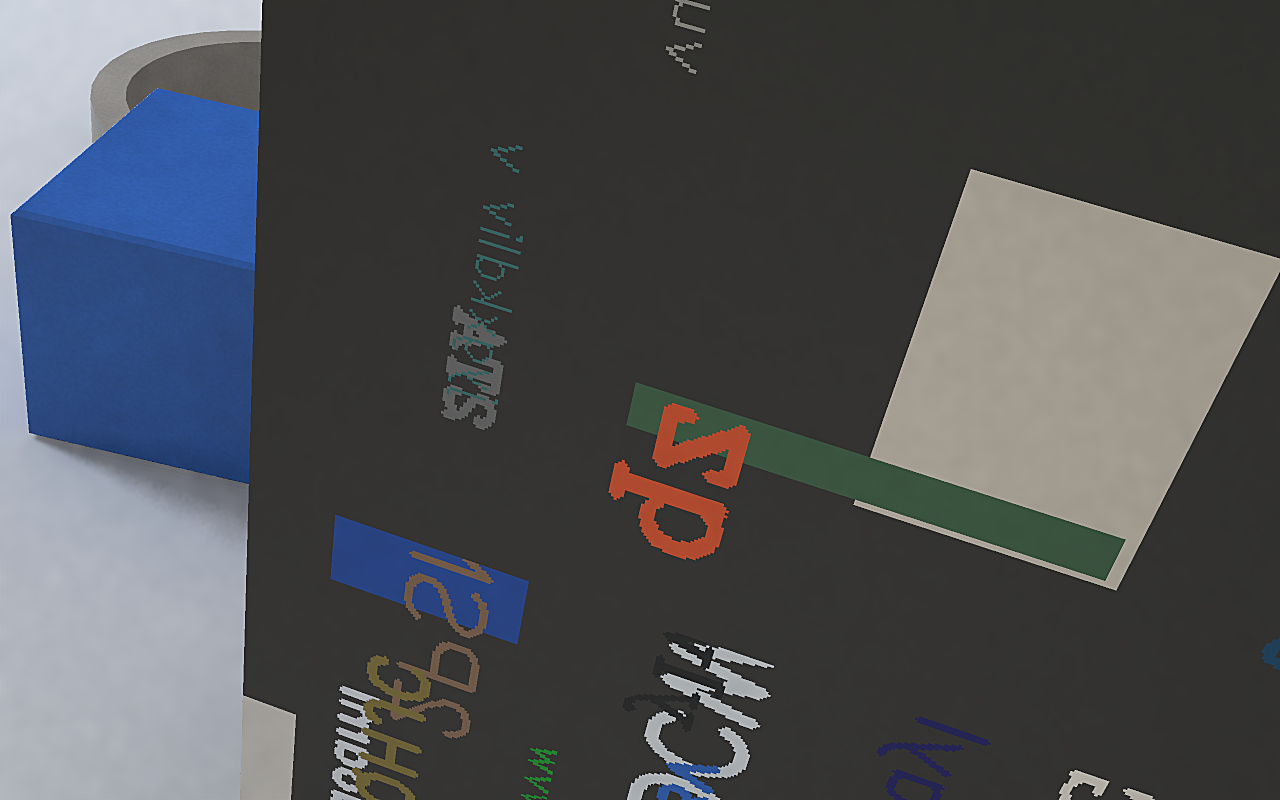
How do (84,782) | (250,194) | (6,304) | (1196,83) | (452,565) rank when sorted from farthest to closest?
1. (6,304)
2. (250,194)
3. (84,782)
4. (452,565)
5. (1196,83)

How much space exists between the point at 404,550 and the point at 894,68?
0.214ft

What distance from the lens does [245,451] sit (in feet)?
0.856

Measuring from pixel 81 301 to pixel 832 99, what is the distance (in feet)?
0.615

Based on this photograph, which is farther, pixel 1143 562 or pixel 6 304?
pixel 6 304

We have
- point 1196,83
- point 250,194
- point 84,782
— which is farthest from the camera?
point 250,194

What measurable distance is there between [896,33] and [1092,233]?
0.020 meters

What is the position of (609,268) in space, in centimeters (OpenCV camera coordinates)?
(-0.2, -1.0, 10.9)

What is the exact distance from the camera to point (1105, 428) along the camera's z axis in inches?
4.10

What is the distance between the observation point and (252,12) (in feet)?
1.486

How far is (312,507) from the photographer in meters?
0.132

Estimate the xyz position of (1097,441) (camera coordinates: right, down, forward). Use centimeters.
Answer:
(3.4, 0.3, 10.5)

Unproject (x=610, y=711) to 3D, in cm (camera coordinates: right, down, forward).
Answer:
(-0.3, 3.0, 13.4)

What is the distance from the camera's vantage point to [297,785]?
0.507ft

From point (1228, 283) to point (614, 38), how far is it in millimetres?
46

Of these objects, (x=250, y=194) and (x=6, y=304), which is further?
(x=6, y=304)

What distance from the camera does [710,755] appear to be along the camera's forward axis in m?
0.134

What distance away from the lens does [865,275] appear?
0.103 meters

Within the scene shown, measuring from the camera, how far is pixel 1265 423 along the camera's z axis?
100 mm

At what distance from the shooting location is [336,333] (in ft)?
0.394

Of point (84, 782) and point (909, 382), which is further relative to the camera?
point (84, 782)

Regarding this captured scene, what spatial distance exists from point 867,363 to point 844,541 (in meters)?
0.017
